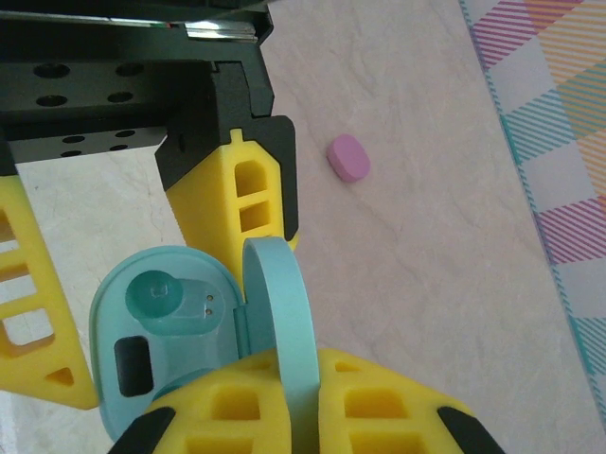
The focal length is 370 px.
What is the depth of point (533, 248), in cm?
57.2
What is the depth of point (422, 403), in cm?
6.4
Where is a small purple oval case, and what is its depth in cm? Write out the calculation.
Location: (347, 158)
Opposite edges: (337, 137), (358, 179)
Span in the image = sqrt((358 - 337)^2 + (179 - 137)^2) = 47 px
Real span ≈ 5.8 cm
Depth = focal length * real span / span in the image = 370 * 5.8 / 47 = 45.7 cm
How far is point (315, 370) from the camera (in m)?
0.073
